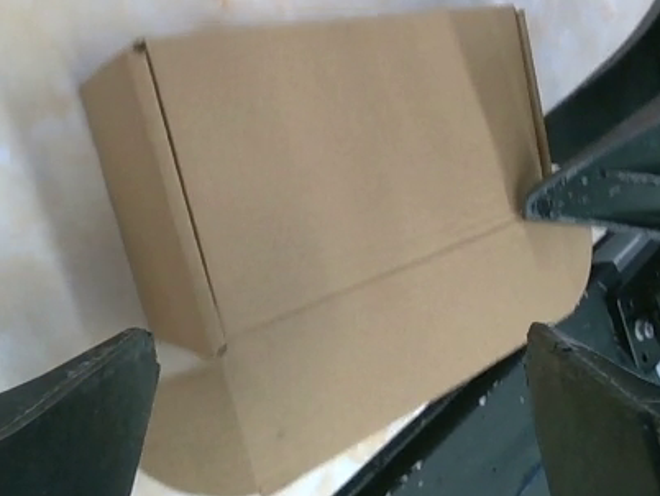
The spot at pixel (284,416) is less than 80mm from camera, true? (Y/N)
N
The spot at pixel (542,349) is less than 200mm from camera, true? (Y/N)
Y
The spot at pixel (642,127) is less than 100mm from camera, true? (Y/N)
N
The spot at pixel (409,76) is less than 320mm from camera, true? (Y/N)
Y
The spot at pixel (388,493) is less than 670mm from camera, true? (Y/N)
Y
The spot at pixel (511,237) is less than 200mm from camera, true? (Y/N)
N
